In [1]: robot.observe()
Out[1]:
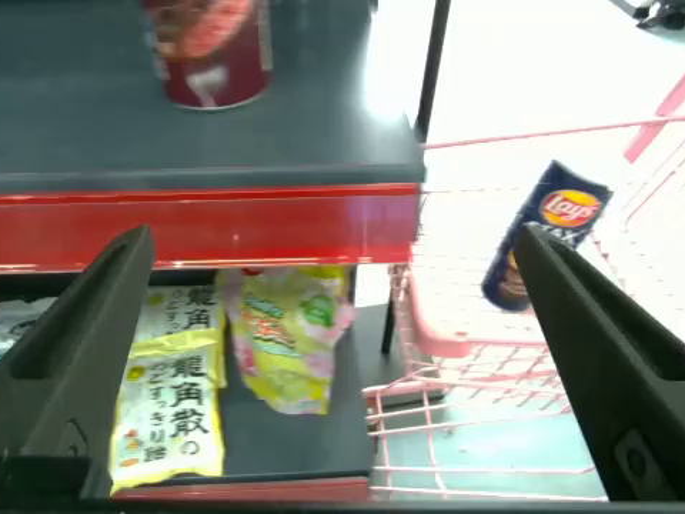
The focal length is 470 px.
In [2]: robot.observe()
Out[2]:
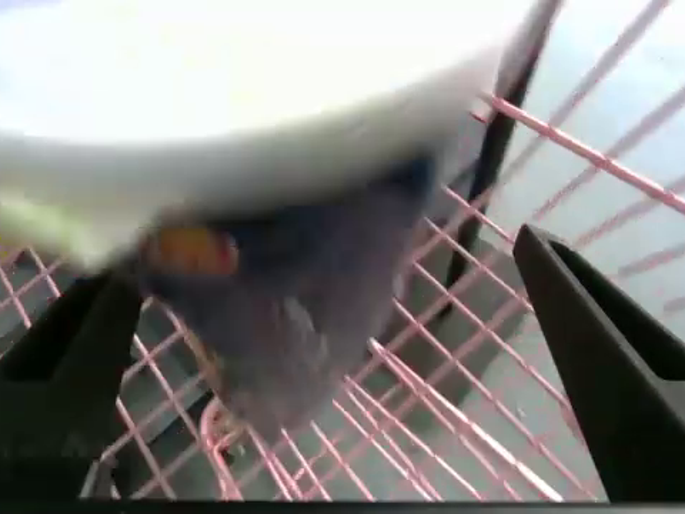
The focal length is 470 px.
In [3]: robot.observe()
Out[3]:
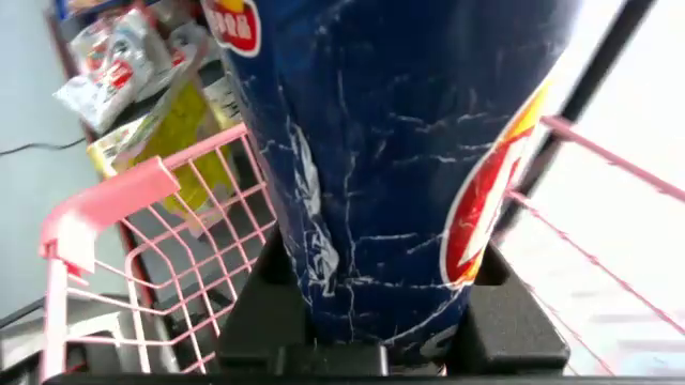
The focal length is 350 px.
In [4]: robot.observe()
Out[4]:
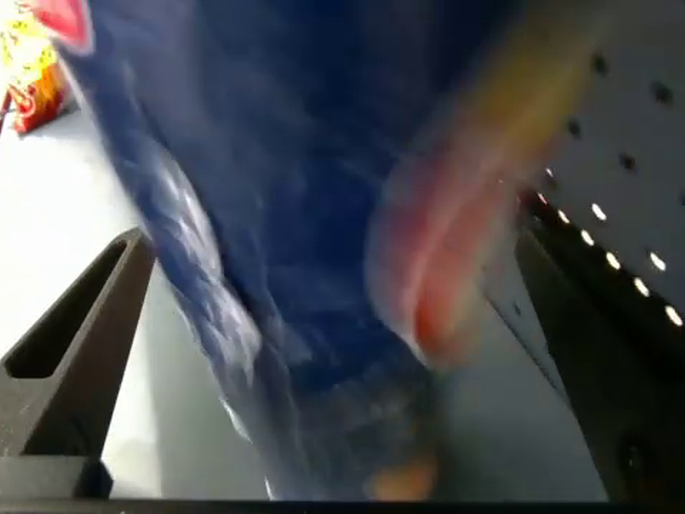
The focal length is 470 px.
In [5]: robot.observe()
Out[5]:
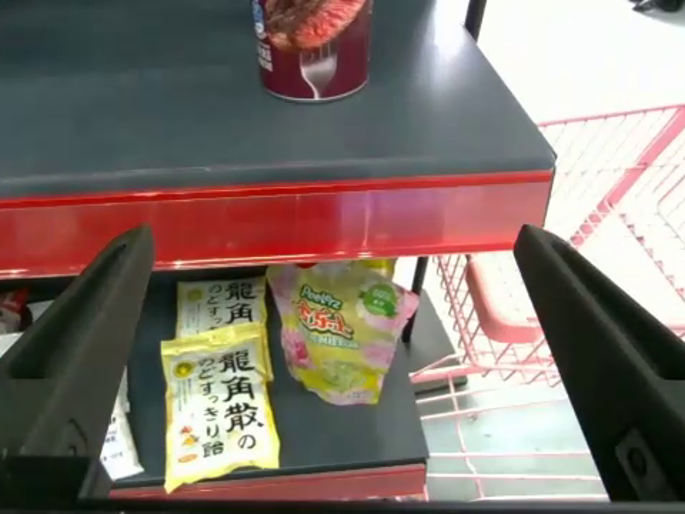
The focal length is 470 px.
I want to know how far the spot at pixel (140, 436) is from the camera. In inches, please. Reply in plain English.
It's about 17.8 in away.
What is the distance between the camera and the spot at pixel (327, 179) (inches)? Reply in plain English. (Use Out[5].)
Depth: 9.0 in.
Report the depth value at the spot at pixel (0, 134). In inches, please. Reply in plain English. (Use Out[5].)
About 9.0 in from the camera.
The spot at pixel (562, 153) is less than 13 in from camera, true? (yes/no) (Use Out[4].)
Yes
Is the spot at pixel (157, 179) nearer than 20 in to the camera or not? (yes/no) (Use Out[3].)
Yes
